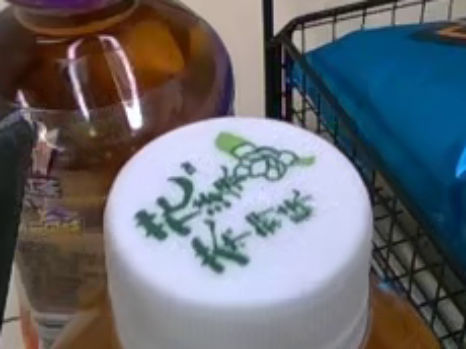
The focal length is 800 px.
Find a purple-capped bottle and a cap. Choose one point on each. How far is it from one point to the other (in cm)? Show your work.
Purple-capped bottle: at (90, 51), depth ≈ 15.5 cm
Cap: at (238, 218), depth ≈ 8.4 cm
Gap in the image plane ≈ 3.4 cm
Depth gap = 15.5 - 8.4 = 7.1 cm
Straight-line distance = √(gap in the image plane² + depth gap²) = √(3.4² + 7.1²) = 7.9 cm
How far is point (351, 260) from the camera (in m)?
0.08
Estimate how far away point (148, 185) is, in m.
0.09
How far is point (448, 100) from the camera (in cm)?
21.8
